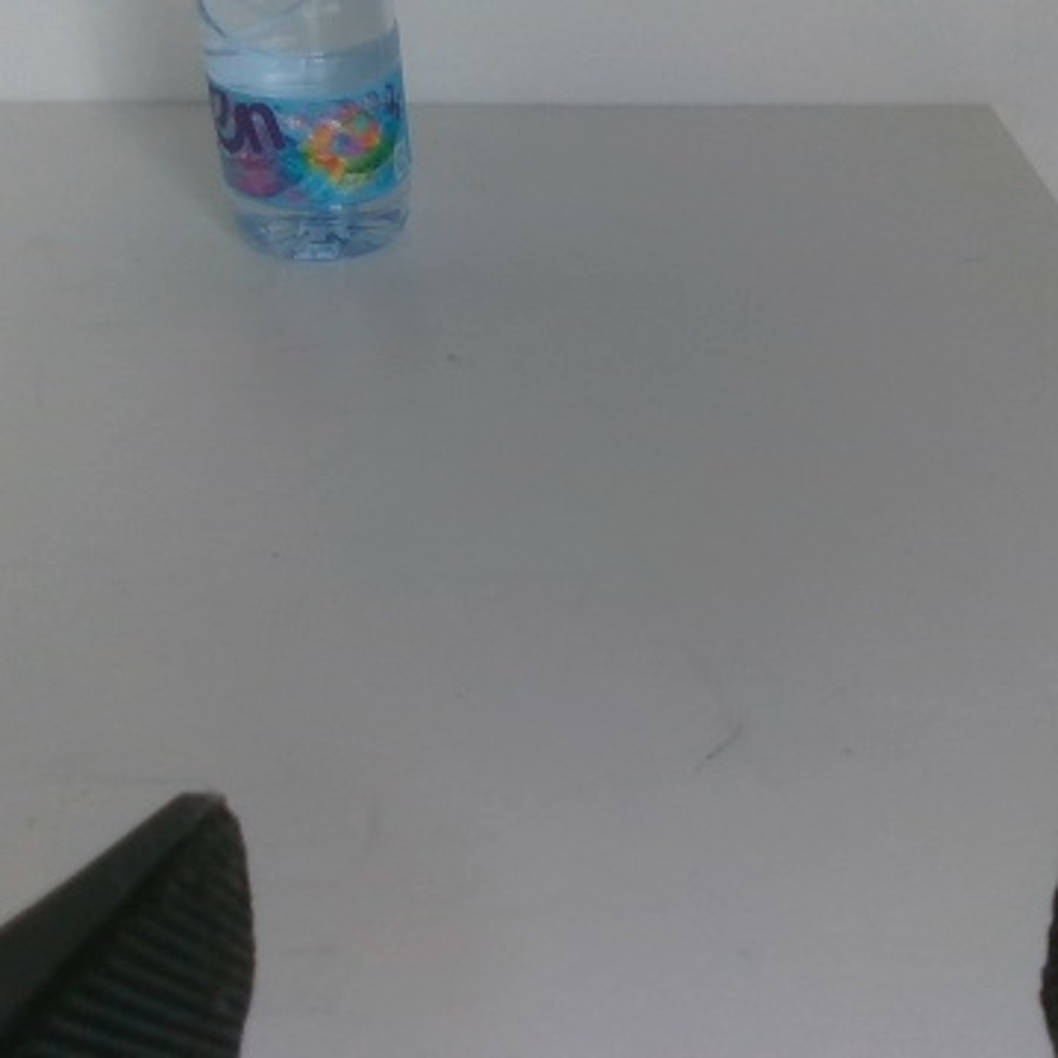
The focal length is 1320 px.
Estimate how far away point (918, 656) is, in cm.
32.3
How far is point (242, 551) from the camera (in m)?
0.350
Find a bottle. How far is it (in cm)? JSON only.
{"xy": [304, 54], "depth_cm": 43.5}
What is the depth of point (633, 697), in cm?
30.9
